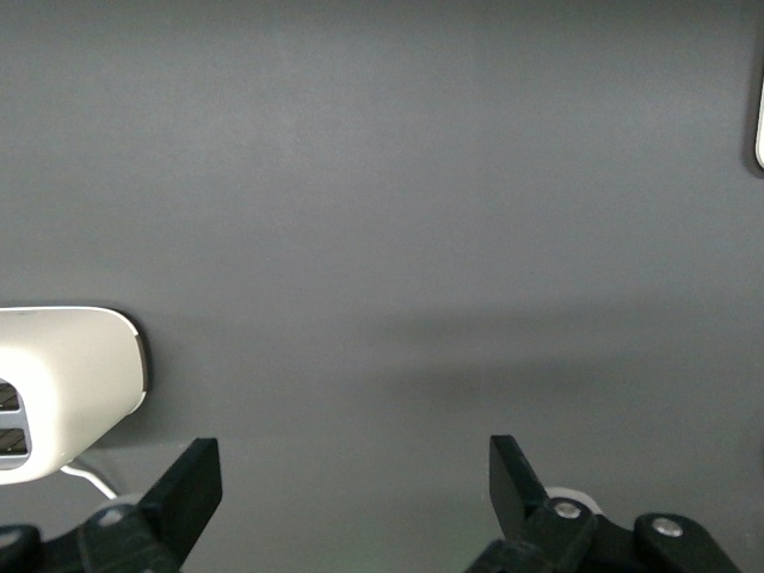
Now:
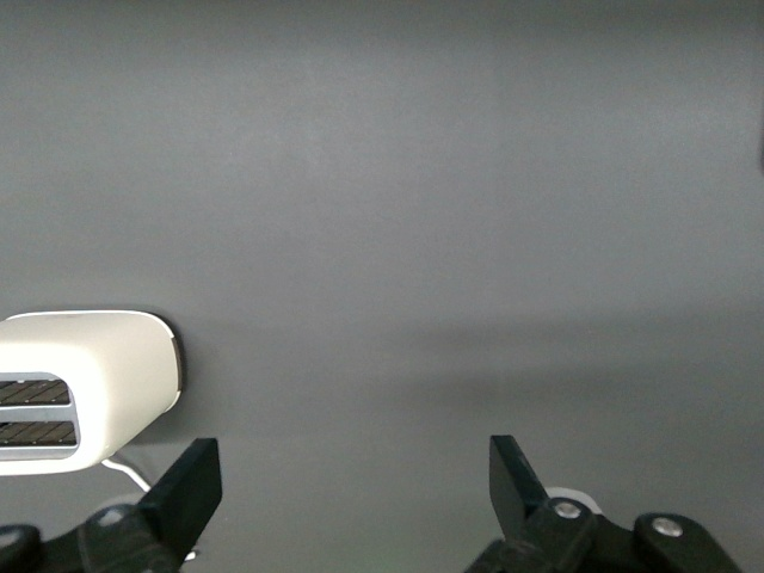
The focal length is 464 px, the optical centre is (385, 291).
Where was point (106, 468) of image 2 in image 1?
[67, 475]
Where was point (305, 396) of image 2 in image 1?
[279, 395]
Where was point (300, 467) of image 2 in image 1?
[274, 469]
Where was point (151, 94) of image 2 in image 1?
[109, 73]
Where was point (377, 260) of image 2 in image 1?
[355, 253]
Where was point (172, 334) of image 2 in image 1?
[136, 332]
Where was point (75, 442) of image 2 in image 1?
[26, 450]
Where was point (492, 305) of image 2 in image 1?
[473, 299]
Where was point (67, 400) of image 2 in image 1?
[16, 405]
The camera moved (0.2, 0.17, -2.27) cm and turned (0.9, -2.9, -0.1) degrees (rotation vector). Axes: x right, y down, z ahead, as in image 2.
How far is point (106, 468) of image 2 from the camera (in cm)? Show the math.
Match in image 1: (67, 475)
Lens distortion: small
Without the rotation = (67, 475) rotated by (-0.9, 2.9, 0.1) degrees = (98, 477)
Disparity in y = 477 - 468 = 9 px, too small to triangulate
Estimated depth ≈ 61.6 cm
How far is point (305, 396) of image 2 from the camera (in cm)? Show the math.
Match in image 1: (279, 395)
Lens distortion: small
Without the rotation = (279, 395) rotated by (-0.9, 2.9, 0.1) degrees = (303, 401)
Disparity in y = 401 - 396 = 5 px, too small to triangulate
Estimated depth ≈ 59.2 cm
